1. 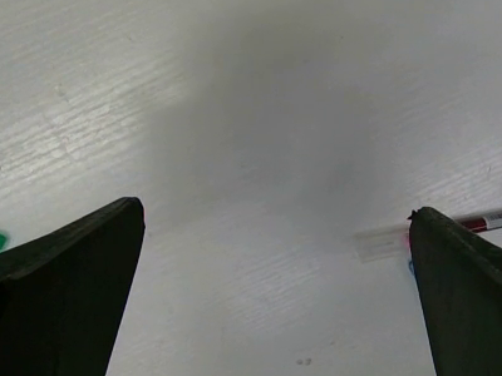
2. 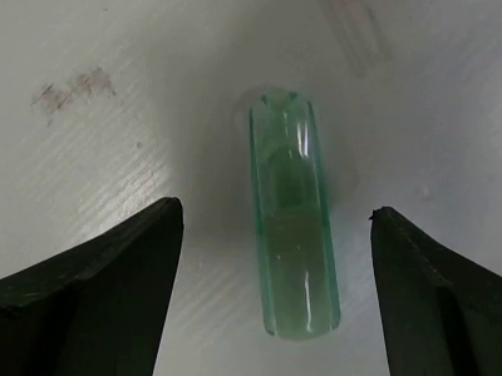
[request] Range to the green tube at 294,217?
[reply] 6.4 inches.
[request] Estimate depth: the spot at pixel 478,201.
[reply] 6.5 inches.
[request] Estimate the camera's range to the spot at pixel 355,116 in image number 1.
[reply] 11.1 inches.
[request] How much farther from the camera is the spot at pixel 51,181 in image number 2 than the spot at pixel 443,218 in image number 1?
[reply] 1.8 inches.
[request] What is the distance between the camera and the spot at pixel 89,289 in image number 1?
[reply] 4.7 inches.
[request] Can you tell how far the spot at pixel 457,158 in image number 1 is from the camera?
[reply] 11.6 inches.
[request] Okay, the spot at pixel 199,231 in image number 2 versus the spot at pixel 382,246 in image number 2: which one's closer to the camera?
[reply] The spot at pixel 382,246 in image number 2.
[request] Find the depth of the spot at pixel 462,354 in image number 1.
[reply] 4.0 inches.
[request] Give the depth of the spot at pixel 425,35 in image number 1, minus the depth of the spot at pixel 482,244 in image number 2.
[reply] 4.2 inches.
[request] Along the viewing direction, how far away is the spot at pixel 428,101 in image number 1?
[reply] 11.2 inches.
